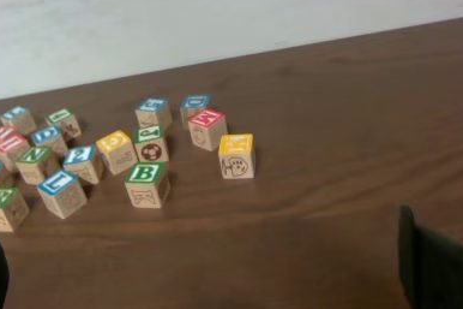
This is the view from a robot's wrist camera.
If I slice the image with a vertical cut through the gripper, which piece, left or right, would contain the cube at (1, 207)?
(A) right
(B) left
B
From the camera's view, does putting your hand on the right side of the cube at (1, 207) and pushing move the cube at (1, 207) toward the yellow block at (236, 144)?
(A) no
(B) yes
A
